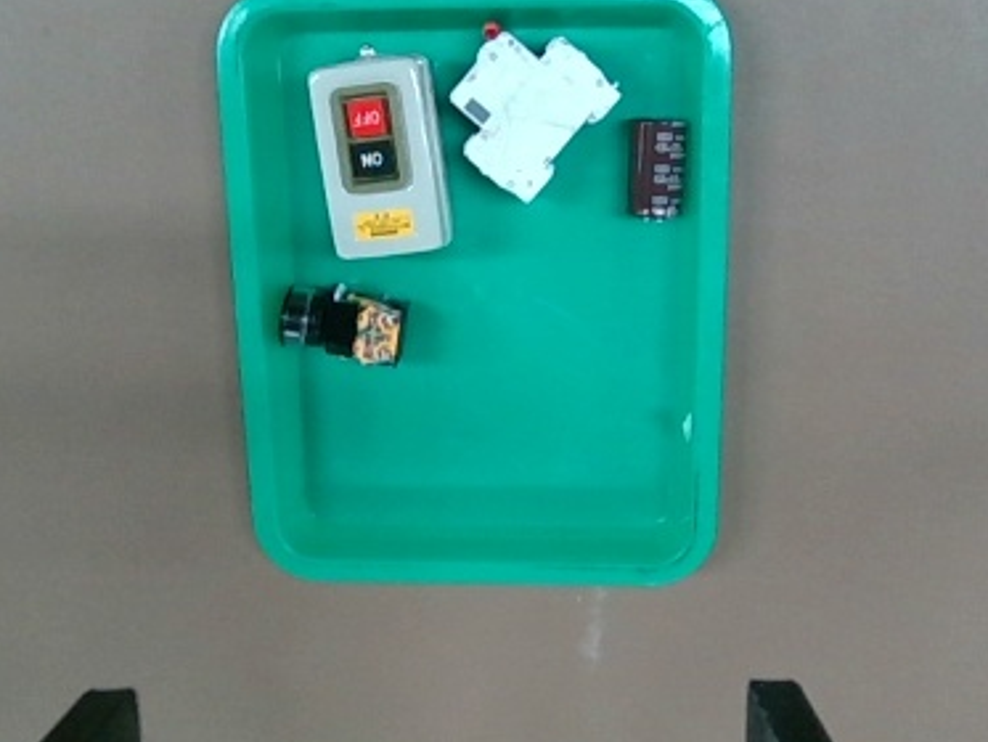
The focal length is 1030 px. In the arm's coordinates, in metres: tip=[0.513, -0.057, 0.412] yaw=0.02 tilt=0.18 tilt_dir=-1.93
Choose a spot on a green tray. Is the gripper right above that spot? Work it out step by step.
Green tray: at (268, 465)
Where the gripper would land: (546, 235)
Offset right in the picture ~ -0.158 m
Offset up in the picture ~ -0.124 m
Picture right, in the arm's axes = (cos(yaw), sin(yaw)) = (cos(0.02), sin(0.02)) = (1.000, 0.020)
Picture up, in the arm's axes = (-sin(yaw), cos(yaw)) = (-0.020, 1.000)
Move = offset right * picture right + offset up * picture up = -0.158 * (1.000, 0.020) + (-0.124) * (-0.020, 1.000) = (-0.156, -0.127) m
New position = tip + move = (0.513, -0.057) + (-0.156, -0.127) = (0.357, -0.184) m
Length of the move = sqrt((-0.156)**2 + (-0.127)**2) = 0.201 m
Lined up (within 0.02 m)? 0.201 >= 0.02, so no
